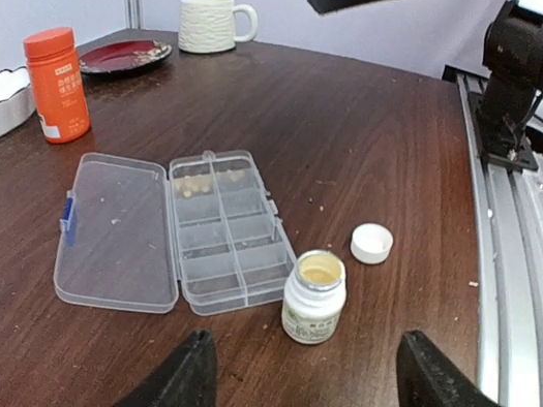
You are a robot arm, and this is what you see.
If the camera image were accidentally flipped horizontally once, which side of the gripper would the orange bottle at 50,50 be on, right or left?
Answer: Right
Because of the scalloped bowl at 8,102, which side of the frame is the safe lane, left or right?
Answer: Right
